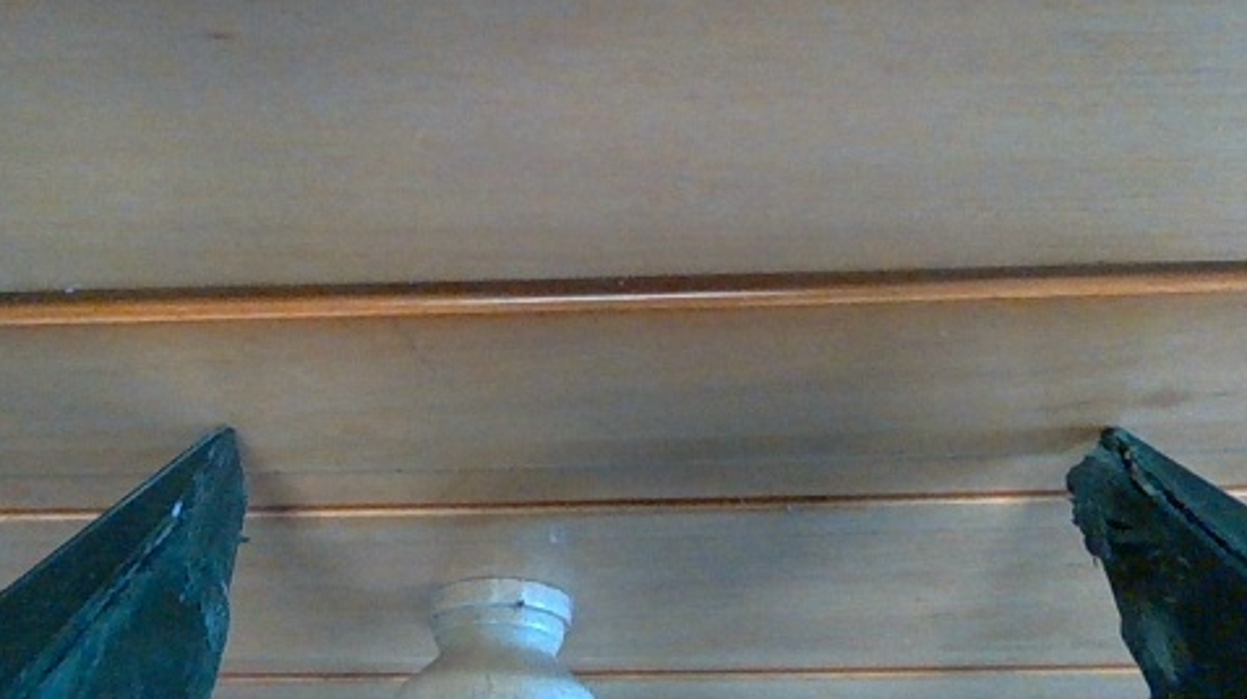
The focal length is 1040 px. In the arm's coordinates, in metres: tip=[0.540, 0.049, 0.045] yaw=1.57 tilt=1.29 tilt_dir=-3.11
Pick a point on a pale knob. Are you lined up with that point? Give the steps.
Pale knob: at (499, 687)
Going straight down, the gripper lands at: (641, 448)
Error right in the image ≈ -0.019 m
Error up in the image ≈ -0.009 m
Image right, in the arm's axes = (cos(yaw), sin(yaw)) = (cos(1.57), sin(1.57)) = (0.001, 1.000)
Image up, in the arm's axes = (-sin(yaw), cos(yaw)) = (-1.000, 0.001)
Move = error right × image right + error up × image up = -0.019 × (0.001, 1.000) + (-0.009) × (-1.000, 0.001) = (0.009, -0.019) m
Goal = tip + move = (0.540, 0.049) + (0.009, -0.019) = (0.549, 0.030) m
Length of the move = √(0.009² + (-0.019)²) = 0.021 m
Lined up (within 0.02 m)? 0.021 ≥ 0.02, so no
